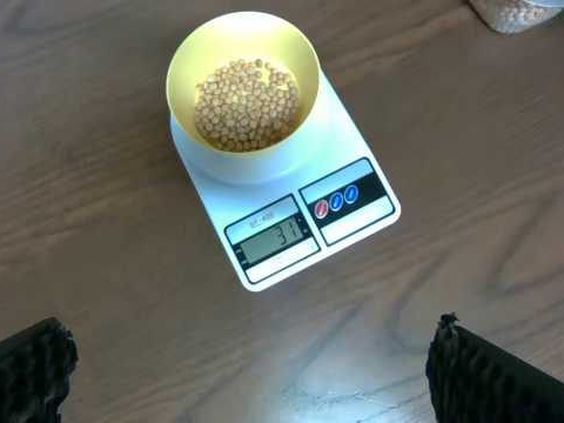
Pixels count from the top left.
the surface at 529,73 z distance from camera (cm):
38
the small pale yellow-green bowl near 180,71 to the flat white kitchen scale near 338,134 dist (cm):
14
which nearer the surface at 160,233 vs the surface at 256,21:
surface at 256,21
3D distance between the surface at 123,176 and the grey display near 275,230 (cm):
16
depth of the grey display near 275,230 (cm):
33
